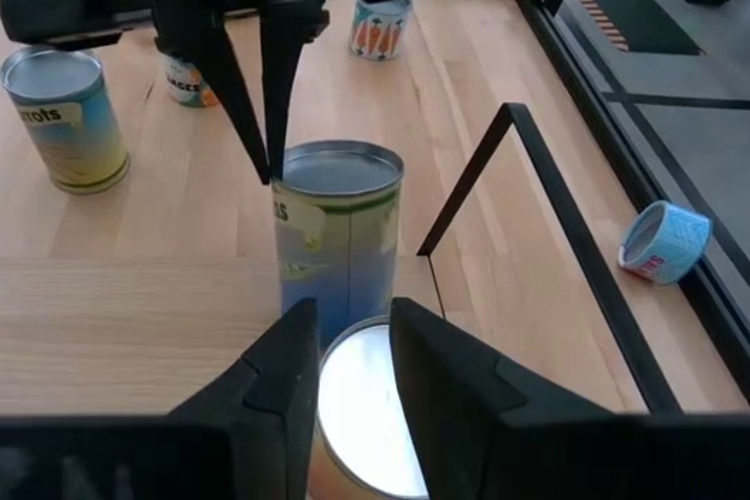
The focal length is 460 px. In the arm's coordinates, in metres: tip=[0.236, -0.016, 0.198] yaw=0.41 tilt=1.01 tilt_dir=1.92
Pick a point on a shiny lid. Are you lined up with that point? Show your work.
Shiny lid: at (46, 74)
Where the gripper would land if lowered vertically: (324, 410)
Error right in the image: about -0.193 m
Error up in the image: about 0.241 m
Image right, in the arm's axes = (cos(yaw), sin(yaw)) = (cos(0.41), sin(0.41)) = (0.917, 0.399)
Image up, in the arm's axes = (-sin(yaw), cos(yaw)) = (-0.399, 0.917)
Move = error right * image right + error up * image up = -0.193 * (0.917, 0.399) + 0.241 * (-0.399, 0.917) = (-0.273, 0.144) m
New position = tip + move = (0.236, -0.016) + (-0.273, 0.144) = (-0.037, 0.128) m
Length of the move = sqrt((-0.273)^2 + 0.144^2) = 0.309 m
Lined up (within 0.02 m)? 0.309 >= 0.02, so no
